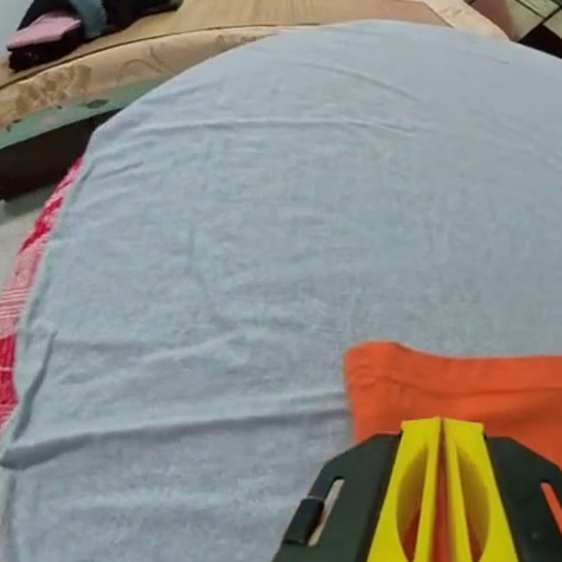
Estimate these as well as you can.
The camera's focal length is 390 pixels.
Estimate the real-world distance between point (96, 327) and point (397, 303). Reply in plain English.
Straight-line distance, point (96, 327) to point (397, 303): 9.0in.
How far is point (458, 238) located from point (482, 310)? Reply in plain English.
The vector from point (458, 238) to point (482, 310) has a length of 3.3in.
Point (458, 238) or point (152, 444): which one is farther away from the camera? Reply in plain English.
Between point (152, 444) and point (458, 238), the one that lies farther from the camera is point (458, 238).
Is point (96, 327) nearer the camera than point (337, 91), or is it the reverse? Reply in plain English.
In this photo, of point (96, 327) and point (337, 91), the one closer to the camera is point (96, 327).
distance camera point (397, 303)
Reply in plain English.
In camera coordinates, point (397, 303) has a depth of 11.7in.
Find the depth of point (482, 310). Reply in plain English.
From the lens, point (482, 310) is about 11.4in away.
